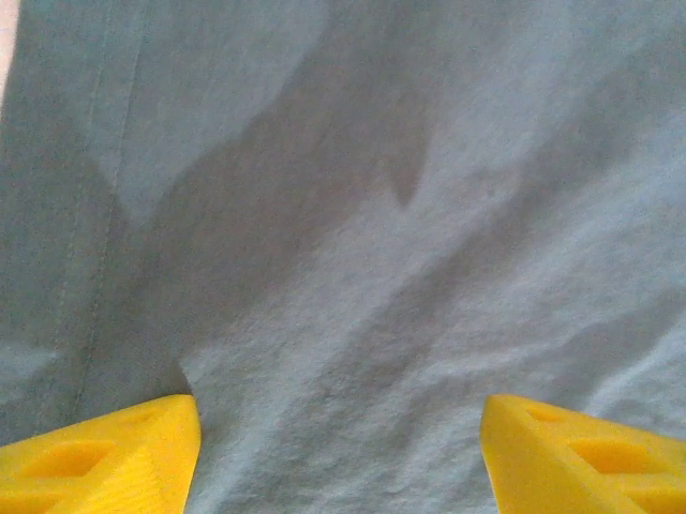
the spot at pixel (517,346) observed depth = 12.5 cm.
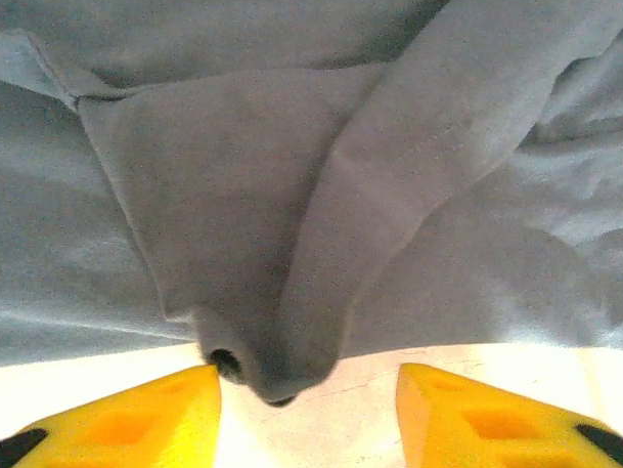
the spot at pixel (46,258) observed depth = 13.1 cm.
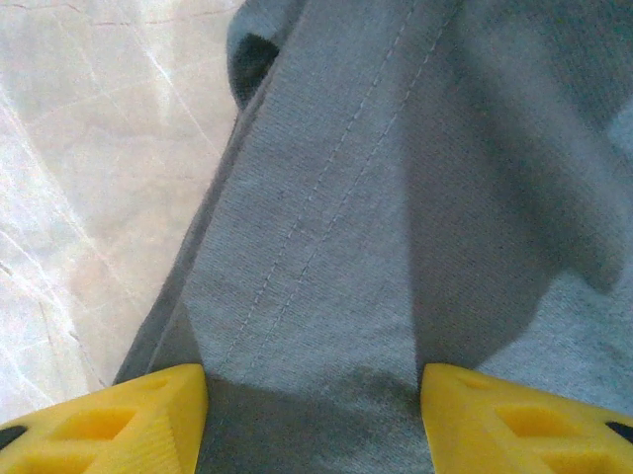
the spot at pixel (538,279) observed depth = 8.6 cm.
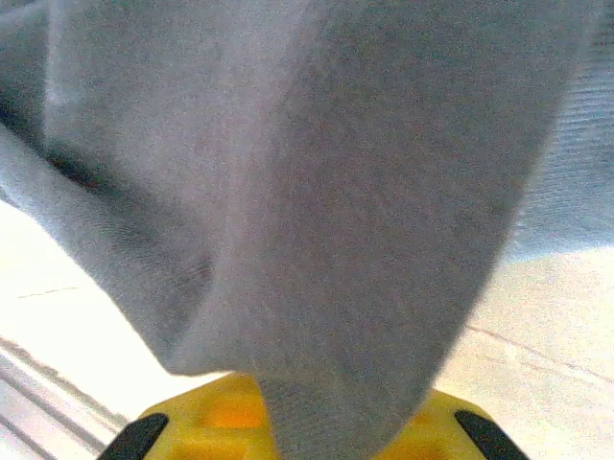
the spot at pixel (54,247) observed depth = 16.3 cm.
